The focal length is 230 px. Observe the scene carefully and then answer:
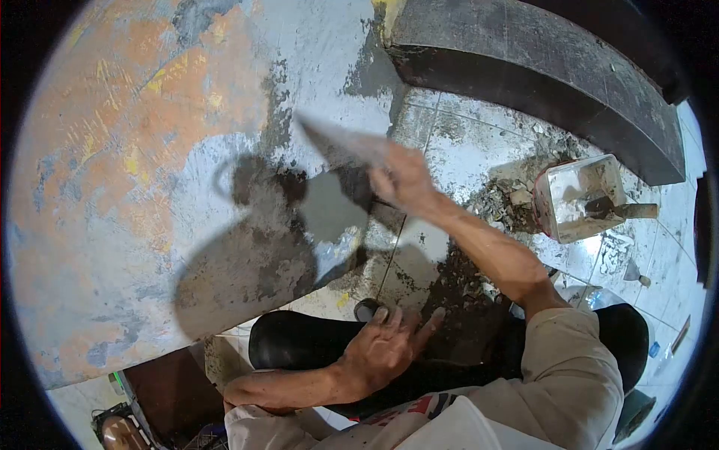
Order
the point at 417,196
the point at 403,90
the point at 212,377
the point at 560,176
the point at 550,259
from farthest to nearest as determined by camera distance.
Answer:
the point at 212,377, the point at 403,90, the point at 550,259, the point at 560,176, the point at 417,196

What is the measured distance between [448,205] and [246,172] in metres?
0.28

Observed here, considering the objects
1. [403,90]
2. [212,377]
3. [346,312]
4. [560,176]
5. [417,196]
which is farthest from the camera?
[212,377]

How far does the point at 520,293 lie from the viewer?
290mm

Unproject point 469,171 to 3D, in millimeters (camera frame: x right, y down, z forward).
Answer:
(280, -151, 538)

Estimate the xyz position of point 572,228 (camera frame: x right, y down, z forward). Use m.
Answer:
(0.515, -0.004, 0.387)

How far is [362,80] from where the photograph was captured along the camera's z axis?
391mm

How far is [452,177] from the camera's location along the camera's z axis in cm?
55.8

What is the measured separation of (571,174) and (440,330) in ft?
1.89

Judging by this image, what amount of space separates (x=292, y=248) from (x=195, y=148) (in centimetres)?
24.5

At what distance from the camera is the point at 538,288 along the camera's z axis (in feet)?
0.85

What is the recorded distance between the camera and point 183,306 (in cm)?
20.1

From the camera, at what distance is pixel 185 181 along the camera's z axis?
173 mm

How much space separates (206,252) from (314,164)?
0.718ft

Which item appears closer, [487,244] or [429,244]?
[487,244]

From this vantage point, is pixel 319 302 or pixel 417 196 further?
pixel 319 302

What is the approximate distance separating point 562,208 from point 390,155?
0.48m

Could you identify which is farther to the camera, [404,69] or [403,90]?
[403,90]

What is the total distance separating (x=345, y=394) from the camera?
0.735ft

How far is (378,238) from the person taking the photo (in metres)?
0.65

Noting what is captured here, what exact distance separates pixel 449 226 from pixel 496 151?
0.34 metres

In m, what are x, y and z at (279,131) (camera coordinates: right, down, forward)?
(-0.106, -0.127, 0.267)

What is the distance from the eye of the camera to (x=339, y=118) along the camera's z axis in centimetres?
37.5
